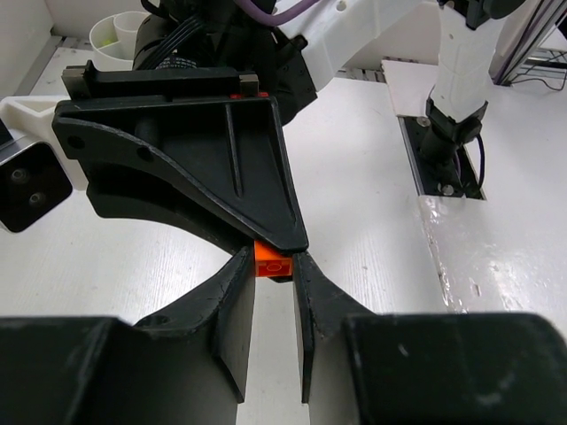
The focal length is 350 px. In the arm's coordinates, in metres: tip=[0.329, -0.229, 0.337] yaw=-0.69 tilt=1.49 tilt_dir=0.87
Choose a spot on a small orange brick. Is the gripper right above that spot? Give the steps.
Small orange brick: at (272, 265)
Going straight down, the gripper lands at: (272, 255)
Error right in the picture ≈ -0.001 m
Error up in the picture ≈ -0.007 m
Picture right, in the arm's axes = (cos(yaw), sin(yaw)) = (cos(-0.69), sin(-0.69)) = (0.771, -0.637)
Picture up, in the arm's axes = (-sin(yaw), cos(yaw)) = (0.637, 0.771)
Move = error right · picture right + error up · picture up = -0.001 · (0.771, -0.637) + (-0.007) · (0.637, 0.771) = (-0.005, -0.005) m
Goal = tip + move = (0.329, -0.229) + (-0.005, -0.005) = (0.324, -0.234) m
Length of the move = √((-0.005)² + (-0.005)²) = 0.007 m
Lined up (within 0.02 m)? 0.007 < 0.02, so yes
